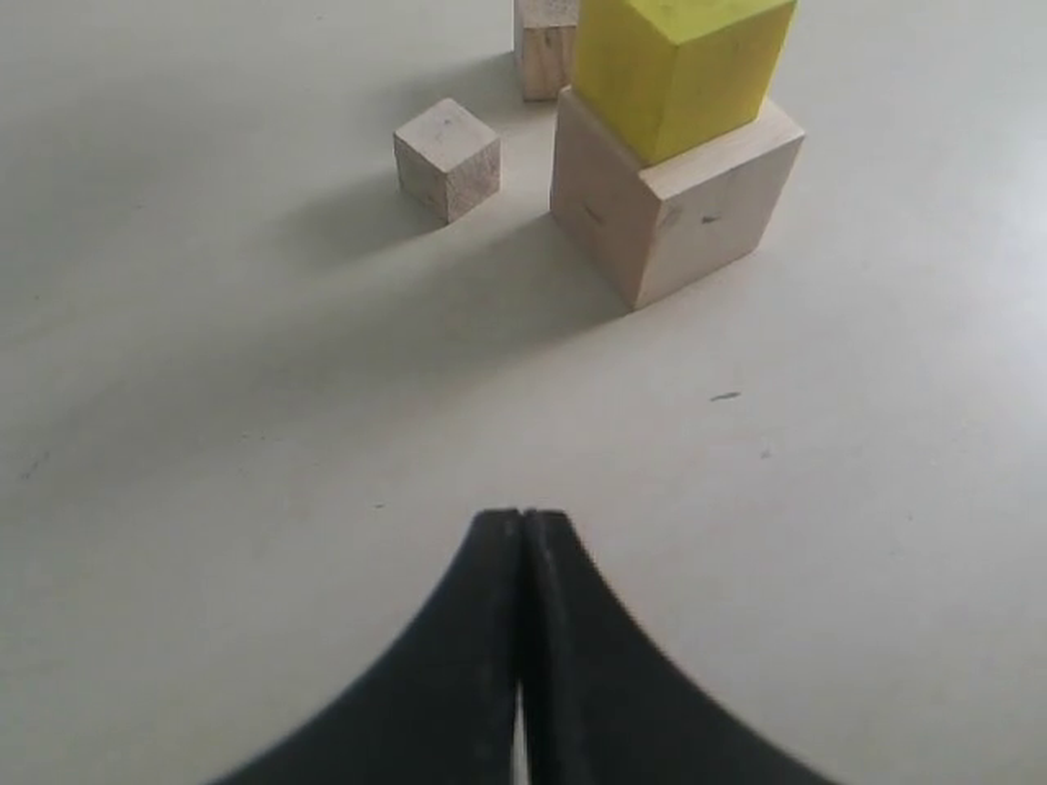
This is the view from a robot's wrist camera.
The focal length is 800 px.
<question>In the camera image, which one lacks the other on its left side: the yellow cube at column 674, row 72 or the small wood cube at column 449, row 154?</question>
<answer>The small wood cube</answer>
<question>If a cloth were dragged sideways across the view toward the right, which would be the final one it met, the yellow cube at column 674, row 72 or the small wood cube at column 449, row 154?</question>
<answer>The yellow cube</answer>
